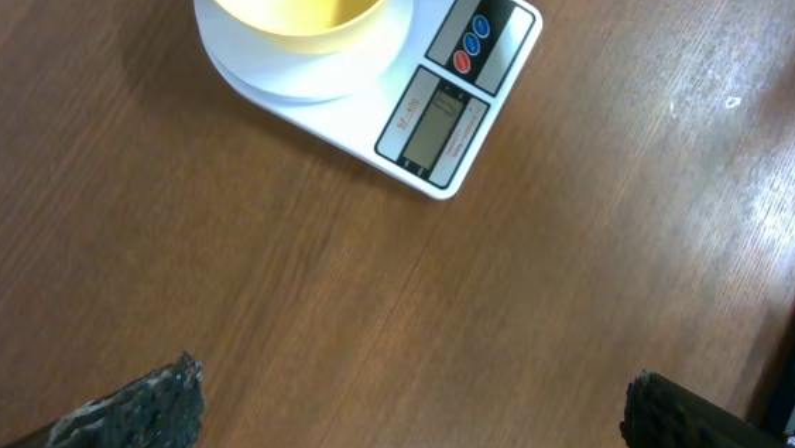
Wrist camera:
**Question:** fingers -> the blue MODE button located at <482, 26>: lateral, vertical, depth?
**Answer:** 0.042 metres right, 0.060 metres up and 0.273 metres forward.

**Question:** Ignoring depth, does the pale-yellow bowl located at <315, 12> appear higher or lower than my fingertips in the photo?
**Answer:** In the photo, the pale-yellow bowl located at <315, 12> appears higher than the fingertips.

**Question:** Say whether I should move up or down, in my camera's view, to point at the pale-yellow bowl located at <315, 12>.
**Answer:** Nudge it up.

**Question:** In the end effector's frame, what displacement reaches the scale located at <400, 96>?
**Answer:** The move is 0.014 metres left, 0.018 metres up and 0.242 metres forward.

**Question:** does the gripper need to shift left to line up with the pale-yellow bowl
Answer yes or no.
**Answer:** Yes.

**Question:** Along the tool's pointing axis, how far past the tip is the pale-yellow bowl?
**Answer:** Around 0.250 metres forward.

